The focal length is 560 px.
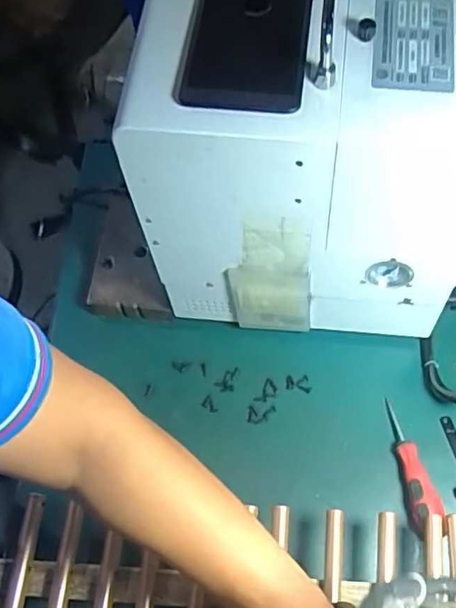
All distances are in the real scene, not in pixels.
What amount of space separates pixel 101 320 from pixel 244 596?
41.7cm

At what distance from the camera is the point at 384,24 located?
481 millimetres

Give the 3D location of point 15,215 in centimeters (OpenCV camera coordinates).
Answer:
(-72.9, -28.3, 215.6)

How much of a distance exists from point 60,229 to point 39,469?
173.9 cm

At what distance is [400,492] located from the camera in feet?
1.831

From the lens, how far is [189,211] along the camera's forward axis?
524mm

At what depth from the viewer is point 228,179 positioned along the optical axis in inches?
18.99

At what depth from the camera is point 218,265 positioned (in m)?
0.583

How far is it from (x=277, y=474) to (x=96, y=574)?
0.688 ft

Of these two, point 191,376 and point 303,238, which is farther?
point 191,376

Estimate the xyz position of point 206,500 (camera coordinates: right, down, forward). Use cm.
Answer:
(-1.5, 14.0, 38.4)

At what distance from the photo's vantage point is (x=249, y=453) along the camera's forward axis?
60.3 cm

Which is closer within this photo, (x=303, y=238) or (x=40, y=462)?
(x=40, y=462)

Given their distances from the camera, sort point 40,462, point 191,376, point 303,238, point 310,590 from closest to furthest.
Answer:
point 40,462, point 310,590, point 303,238, point 191,376

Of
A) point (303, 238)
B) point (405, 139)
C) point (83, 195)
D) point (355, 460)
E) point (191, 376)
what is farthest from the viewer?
point (83, 195)

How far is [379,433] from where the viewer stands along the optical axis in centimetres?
60.2

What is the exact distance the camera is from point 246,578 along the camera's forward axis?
37.4 cm

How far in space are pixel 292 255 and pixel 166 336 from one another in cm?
21.0

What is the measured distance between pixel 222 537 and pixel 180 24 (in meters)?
0.401

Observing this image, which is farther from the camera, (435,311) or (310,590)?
(435,311)

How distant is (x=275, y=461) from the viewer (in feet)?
1.950

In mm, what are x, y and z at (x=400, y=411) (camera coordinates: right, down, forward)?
(198, 122, 614)
